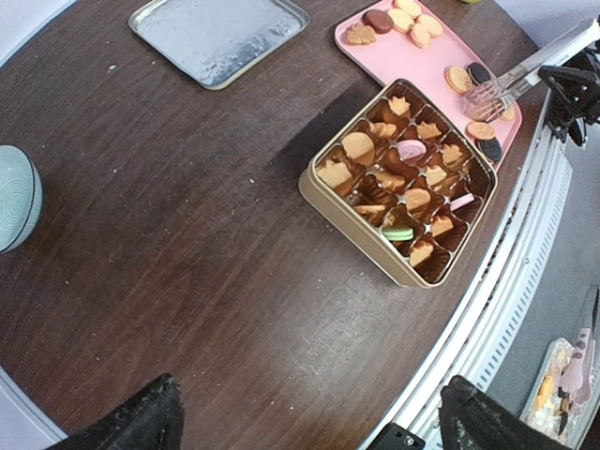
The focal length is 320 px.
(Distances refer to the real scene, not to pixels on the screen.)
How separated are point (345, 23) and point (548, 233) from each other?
1.538 feet

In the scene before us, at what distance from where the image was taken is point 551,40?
0.508m

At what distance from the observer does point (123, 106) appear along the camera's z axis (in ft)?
0.990

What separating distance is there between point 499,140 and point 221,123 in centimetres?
41.3

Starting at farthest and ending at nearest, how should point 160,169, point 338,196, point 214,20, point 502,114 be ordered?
point 502,114 > point 214,20 > point 160,169 > point 338,196

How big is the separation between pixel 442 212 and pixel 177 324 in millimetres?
306

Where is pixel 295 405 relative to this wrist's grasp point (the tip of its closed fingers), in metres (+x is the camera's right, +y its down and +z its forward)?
(-0.014, 0.131, 0.213)

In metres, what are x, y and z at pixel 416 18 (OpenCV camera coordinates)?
(0.179, -0.357, 0.418)

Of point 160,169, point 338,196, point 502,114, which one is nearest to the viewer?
point 338,196

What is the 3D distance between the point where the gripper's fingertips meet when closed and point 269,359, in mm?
231

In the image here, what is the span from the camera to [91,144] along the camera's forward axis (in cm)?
28.8

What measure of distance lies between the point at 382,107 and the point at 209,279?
0.266 metres

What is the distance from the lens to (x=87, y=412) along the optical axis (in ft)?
0.815

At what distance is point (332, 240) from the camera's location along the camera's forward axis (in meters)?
0.340

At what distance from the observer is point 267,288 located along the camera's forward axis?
0.317 metres

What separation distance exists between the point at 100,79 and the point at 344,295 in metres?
0.391

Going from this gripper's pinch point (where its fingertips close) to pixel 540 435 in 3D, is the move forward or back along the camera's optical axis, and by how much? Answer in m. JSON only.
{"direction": "back", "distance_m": 0.041}

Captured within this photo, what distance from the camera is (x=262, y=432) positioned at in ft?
0.961

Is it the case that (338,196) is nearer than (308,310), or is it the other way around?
(338,196)

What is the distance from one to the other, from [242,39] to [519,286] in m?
0.522

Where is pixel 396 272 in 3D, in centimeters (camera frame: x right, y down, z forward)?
(9.2, 4.0, 32.1)

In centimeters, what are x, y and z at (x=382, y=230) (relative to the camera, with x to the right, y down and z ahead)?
(7.4, -0.4, 31.2)

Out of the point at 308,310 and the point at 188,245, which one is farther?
the point at 308,310

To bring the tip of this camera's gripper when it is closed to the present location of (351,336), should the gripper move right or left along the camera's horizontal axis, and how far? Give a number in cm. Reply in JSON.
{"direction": "right", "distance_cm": 4.6}

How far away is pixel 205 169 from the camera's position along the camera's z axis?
12.48 inches

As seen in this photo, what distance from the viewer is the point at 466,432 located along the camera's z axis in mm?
74
